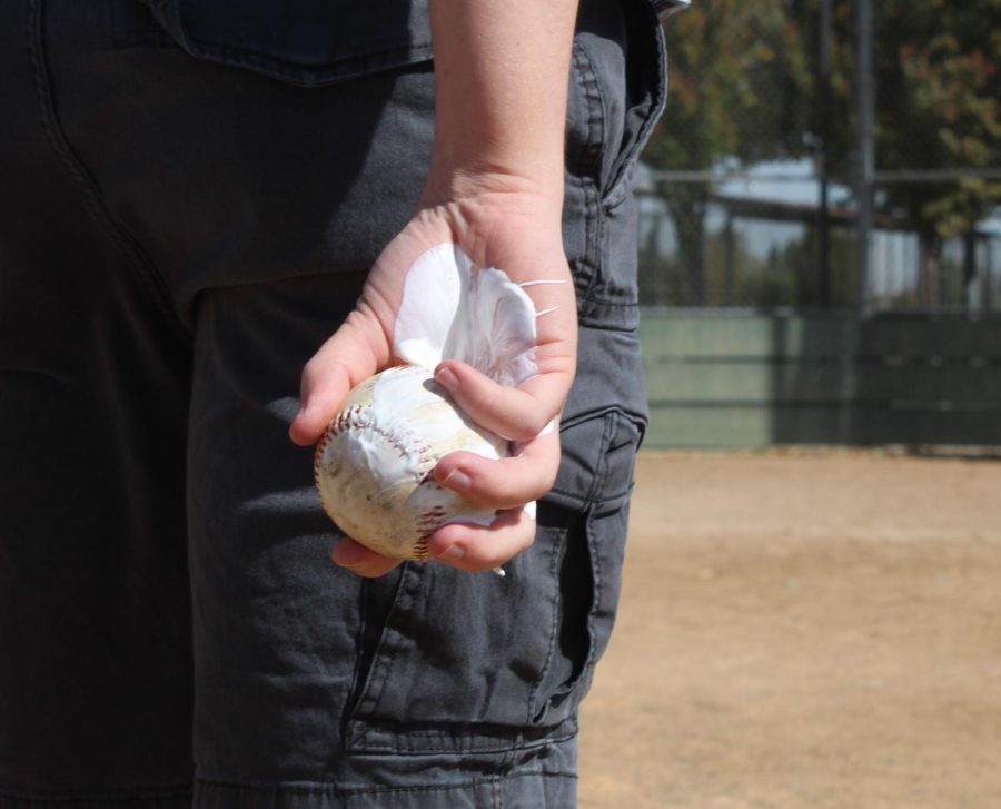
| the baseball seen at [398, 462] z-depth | 86.7 centimeters. |
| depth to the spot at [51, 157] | 102.0 centimeters. |
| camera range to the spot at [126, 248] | 104.0 centimeters. |
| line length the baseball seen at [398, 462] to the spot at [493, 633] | 13.6 centimeters. |
